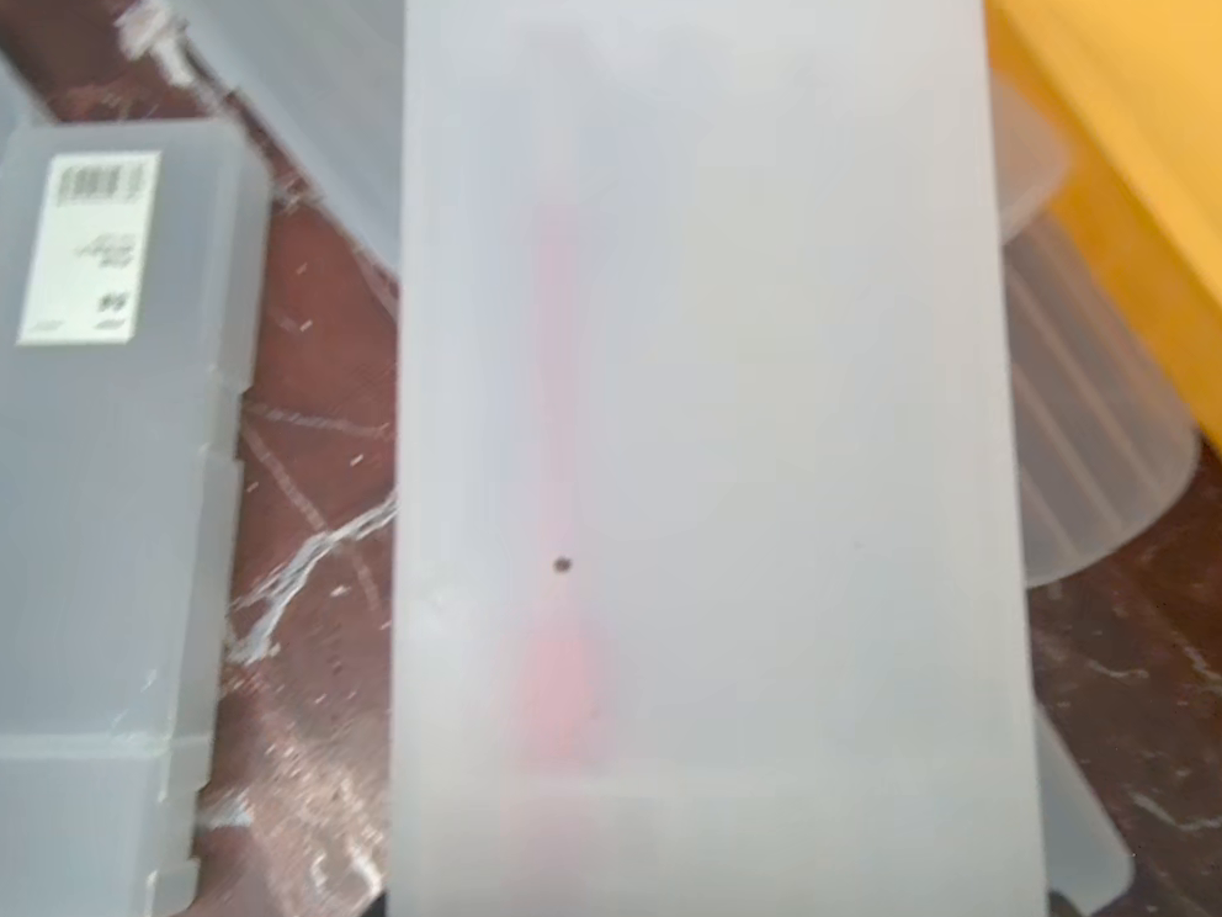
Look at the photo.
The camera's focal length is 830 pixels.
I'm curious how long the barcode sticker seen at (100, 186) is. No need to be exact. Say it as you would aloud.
Six centimetres
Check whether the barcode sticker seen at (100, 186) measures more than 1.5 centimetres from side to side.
Yes
